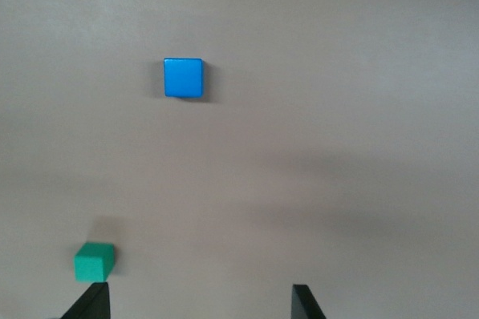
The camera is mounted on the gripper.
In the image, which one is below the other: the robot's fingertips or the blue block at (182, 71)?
The robot's fingertips
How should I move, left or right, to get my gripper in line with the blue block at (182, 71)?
Left
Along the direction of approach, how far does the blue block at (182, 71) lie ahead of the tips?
0.289 meters
